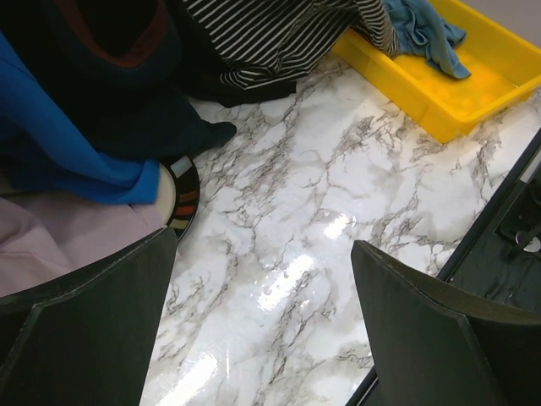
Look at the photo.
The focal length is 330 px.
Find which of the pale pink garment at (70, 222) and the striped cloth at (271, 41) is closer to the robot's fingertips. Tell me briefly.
The pale pink garment is the nearer one.
